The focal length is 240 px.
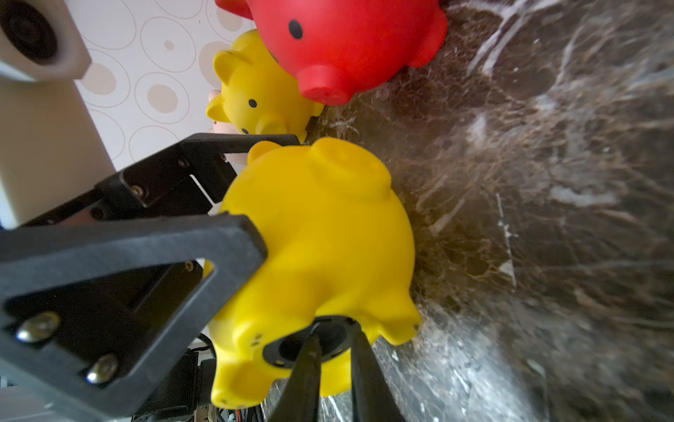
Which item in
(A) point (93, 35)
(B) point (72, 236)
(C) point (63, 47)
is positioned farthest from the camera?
(A) point (93, 35)

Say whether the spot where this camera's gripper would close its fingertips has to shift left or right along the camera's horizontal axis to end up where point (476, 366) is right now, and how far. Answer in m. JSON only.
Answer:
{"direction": "right", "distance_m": 0.058}

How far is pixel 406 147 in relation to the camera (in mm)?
148

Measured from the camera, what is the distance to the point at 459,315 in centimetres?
10.7

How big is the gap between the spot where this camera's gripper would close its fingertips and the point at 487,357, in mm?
61

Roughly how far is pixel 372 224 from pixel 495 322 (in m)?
0.063

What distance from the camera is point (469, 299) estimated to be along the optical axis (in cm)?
10.4

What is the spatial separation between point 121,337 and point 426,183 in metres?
0.146

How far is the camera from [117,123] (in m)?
0.520

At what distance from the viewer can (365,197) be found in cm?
9.1

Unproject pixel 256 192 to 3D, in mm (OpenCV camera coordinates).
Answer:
(-29, -6, 87)

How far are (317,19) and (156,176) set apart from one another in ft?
0.380

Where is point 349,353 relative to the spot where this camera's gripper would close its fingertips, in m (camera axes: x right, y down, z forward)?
(0.005, 0.006, 0.004)

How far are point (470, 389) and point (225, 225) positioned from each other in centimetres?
11.5

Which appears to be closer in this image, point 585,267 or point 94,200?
point 585,267

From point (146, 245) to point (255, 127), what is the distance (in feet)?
0.643

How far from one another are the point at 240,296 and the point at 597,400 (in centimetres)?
11.2

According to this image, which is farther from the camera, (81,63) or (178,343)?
(81,63)

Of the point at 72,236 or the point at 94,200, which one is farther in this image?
the point at 94,200

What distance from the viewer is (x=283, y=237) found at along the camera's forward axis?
0.264 feet

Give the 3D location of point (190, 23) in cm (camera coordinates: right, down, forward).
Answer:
(-34.3, -41.0, 55.4)

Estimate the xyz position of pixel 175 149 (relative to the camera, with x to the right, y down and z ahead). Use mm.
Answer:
(-105, -37, 154)

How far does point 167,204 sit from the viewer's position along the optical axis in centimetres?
14.0

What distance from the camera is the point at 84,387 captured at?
0.237 feet

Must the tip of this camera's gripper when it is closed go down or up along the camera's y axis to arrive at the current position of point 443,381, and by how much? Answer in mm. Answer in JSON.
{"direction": "down", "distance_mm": 24}

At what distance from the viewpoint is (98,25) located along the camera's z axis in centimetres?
49.0

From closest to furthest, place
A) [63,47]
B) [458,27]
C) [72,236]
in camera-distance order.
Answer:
1. [72,236]
2. [63,47]
3. [458,27]
